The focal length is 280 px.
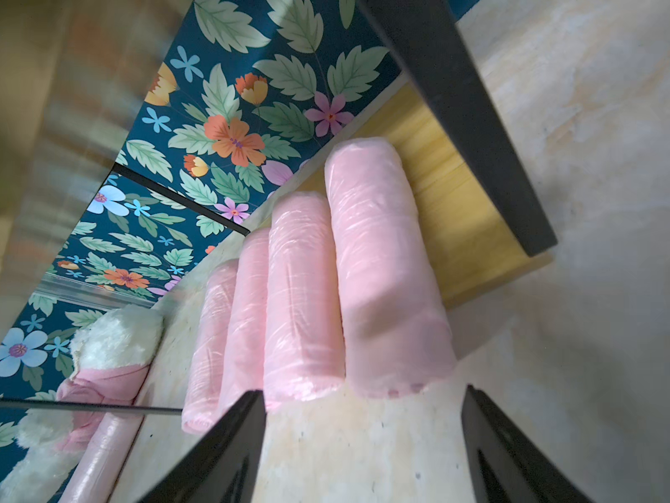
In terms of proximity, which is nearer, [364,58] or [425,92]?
[425,92]

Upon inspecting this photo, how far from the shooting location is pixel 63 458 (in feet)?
1.467

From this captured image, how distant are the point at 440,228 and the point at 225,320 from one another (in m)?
0.190

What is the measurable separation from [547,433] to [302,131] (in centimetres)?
37.4

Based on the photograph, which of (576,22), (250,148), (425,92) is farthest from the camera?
(250,148)

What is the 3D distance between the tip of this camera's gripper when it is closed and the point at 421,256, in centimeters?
7.6

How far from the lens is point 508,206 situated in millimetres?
93

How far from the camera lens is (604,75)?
14.0cm

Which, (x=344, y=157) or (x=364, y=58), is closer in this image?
(x=344, y=157)

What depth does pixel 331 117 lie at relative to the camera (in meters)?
0.365

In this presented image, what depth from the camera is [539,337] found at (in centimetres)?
12.0

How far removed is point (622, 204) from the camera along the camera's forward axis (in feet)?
0.376

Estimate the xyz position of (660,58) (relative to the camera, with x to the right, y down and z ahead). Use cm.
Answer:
(15.9, -8.8, 12.3)

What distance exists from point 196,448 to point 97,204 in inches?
22.56

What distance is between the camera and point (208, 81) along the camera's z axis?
33.9 centimetres

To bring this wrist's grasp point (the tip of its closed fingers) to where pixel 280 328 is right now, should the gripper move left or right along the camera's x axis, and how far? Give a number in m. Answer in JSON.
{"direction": "left", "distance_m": 0.039}

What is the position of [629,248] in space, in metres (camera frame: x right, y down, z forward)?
(0.123, -0.001, 0.108)

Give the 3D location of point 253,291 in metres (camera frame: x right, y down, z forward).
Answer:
(-0.060, 0.028, 0.219)

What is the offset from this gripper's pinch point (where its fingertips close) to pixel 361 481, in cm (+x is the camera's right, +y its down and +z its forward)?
(0.8, 7.0, 6.2)

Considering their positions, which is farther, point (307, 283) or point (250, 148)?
point (250, 148)

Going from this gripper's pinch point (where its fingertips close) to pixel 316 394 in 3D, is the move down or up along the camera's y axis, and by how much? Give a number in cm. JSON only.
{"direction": "down", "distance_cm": 3.0}

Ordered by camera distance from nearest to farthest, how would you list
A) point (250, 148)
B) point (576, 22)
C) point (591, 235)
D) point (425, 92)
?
point (425, 92)
point (591, 235)
point (576, 22)
point (250, 148)

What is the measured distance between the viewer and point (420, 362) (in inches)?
4.59

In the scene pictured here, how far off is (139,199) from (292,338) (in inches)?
18.28

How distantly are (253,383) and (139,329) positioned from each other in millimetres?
418

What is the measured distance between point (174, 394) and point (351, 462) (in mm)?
331

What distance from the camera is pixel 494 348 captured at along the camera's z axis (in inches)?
5.21
